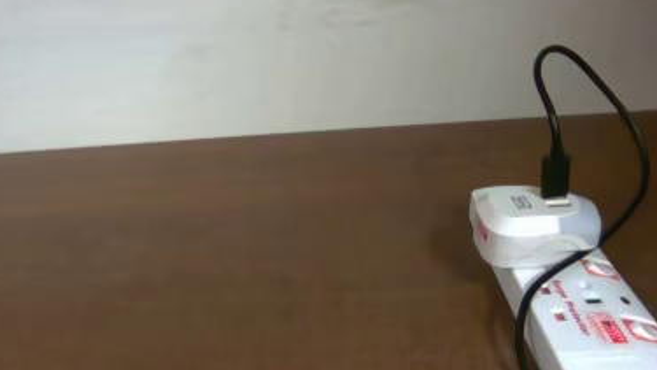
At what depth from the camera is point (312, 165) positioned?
0.56 m

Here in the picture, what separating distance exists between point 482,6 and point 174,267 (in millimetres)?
394

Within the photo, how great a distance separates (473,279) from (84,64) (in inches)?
17.44

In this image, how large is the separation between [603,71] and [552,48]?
0.07m

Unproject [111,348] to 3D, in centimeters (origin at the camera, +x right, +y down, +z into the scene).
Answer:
(-13.7, 10.3, 34.3)

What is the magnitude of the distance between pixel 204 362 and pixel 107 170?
12.09 inches

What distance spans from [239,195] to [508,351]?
26.8 centimetres

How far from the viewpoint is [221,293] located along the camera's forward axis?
0.39 meters

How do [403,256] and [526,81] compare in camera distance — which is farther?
[526,81]

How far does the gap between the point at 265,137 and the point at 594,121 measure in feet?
1.13

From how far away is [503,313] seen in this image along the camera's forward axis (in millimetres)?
368

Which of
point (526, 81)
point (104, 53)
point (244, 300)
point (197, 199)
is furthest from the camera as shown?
point (526, 81)

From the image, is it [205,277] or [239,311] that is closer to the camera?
[239,311]

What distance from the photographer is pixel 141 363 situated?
1.086ft

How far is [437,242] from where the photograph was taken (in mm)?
438

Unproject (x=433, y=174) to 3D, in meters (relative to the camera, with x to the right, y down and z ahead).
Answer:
(0.094, -0.009, 0.533)

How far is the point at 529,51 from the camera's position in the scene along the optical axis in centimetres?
60.9

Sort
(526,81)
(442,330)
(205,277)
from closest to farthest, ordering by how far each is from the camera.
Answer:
(442,330) → (205,277) → (526,81)

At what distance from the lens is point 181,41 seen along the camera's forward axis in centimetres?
57.6

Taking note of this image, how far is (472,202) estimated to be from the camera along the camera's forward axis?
39.2cm

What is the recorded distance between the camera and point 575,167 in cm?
53.9

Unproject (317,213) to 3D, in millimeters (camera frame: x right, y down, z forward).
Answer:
(-10, 24, 479)

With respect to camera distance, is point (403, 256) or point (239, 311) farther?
point (403, 256)
